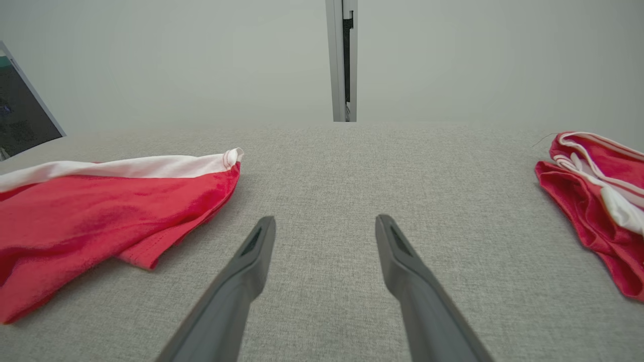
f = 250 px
Question: From the camera, how far is the bunched garment at pixel [598, 196]? [centimetres]
Answer: Approximately 17.8 centimeters.

Question: From where this photo was taken, how far away is the spot at [484, 227]? [centimetres]
Answer: Approximately 19.5 centimeters.

Question: The spot at [274, 73] vs the spot at [121, 271]: how much deeper into the scene is the first? [centimetres]
Answer: Approximately 46.6 centimeters.

